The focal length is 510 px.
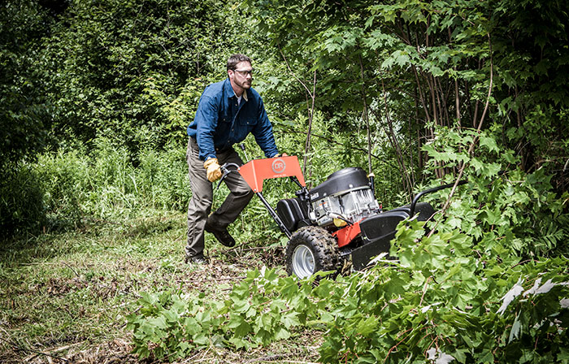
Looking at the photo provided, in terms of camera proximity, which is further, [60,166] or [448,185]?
[60,166]

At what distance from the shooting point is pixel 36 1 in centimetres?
1195

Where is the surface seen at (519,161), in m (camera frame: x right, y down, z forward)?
(1.78, -0.16, 3.87)

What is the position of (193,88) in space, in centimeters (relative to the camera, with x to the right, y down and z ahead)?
(-212, -215, 1184)

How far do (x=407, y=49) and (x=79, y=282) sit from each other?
348cm

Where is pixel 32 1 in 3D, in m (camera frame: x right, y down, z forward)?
(-5.67, -4.08, 11.55)

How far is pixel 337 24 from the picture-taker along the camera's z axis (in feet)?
16.3

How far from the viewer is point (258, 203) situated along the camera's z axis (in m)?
6.13

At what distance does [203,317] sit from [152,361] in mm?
440

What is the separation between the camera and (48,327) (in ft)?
11.0

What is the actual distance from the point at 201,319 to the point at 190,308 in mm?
126

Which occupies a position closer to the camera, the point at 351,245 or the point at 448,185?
the point at 448,185

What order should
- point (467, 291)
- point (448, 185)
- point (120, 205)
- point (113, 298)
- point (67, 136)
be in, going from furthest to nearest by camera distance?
point (67, 136), point (120, 205), point (113, 298), point (448, 185), point (467, 291)

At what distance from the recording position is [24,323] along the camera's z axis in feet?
11.4

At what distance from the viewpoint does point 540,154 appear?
157 inches

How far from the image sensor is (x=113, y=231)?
7.03m

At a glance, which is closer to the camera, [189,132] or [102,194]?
[189,132]

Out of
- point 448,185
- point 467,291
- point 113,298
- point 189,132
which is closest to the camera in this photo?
point 467,291

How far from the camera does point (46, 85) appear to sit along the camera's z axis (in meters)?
7.75

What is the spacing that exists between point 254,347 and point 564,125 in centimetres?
280

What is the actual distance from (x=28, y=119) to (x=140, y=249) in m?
2.49

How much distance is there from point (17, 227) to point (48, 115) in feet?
5.44

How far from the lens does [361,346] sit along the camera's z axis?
1840mm
